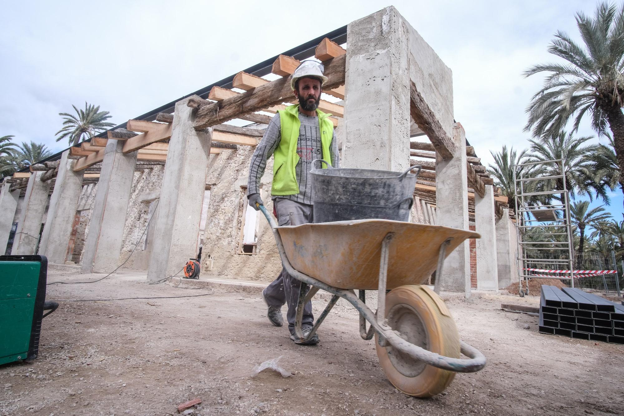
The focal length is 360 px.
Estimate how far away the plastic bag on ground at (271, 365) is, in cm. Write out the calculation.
Endpoints: (251, 376), (291, 373)
Actual size ≈ 19.4 cm
Size in pixels = √((291 − 251)² + (376 − 373)²) = 40 px
Distance = focal length × actual size ÷ size in pixels = 360 × 19.4 ÷ 40 = 174.6 cm
